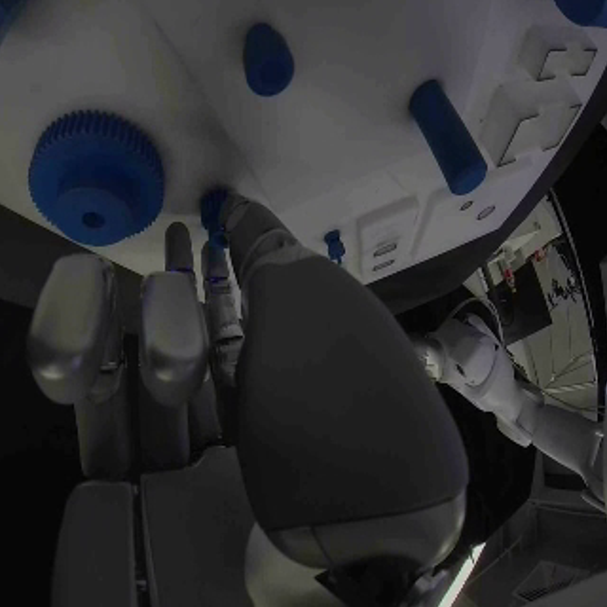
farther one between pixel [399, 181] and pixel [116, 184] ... pixel [399, 181]
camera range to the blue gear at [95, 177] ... 3 in
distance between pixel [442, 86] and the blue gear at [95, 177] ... 6 in
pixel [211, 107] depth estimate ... 3 in
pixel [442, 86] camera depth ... 3 in
